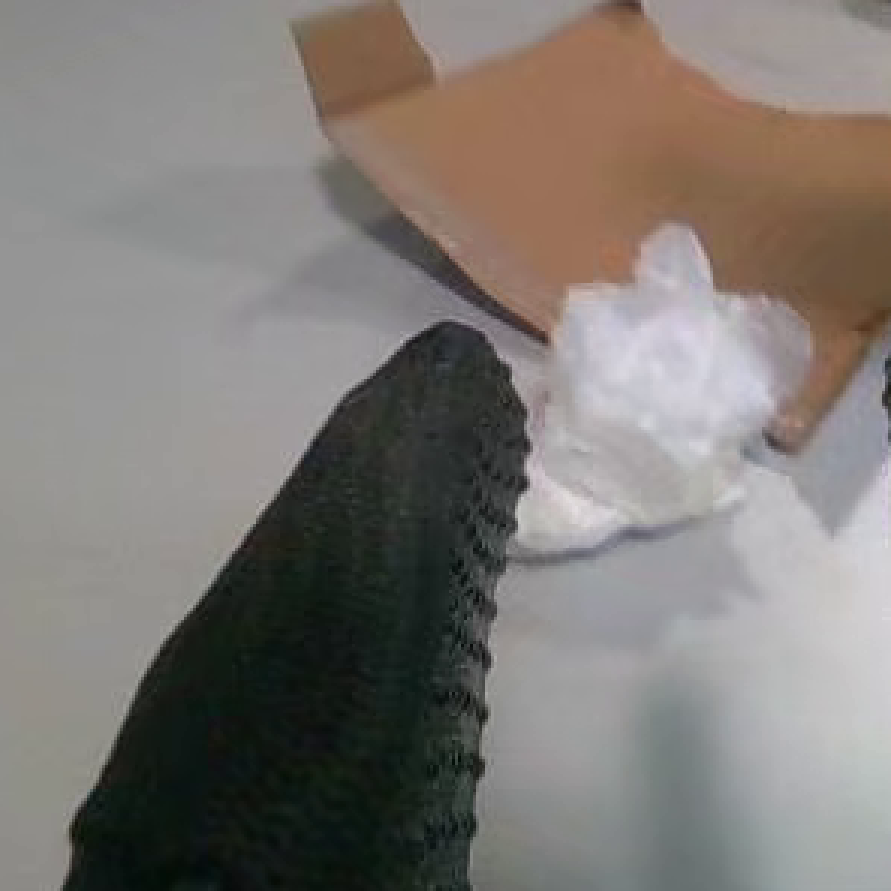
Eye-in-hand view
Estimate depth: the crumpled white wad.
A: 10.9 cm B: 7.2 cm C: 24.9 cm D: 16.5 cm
C
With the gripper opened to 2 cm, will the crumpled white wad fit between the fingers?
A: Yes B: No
B
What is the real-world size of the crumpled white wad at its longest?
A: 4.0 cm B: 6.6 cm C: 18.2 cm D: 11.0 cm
B
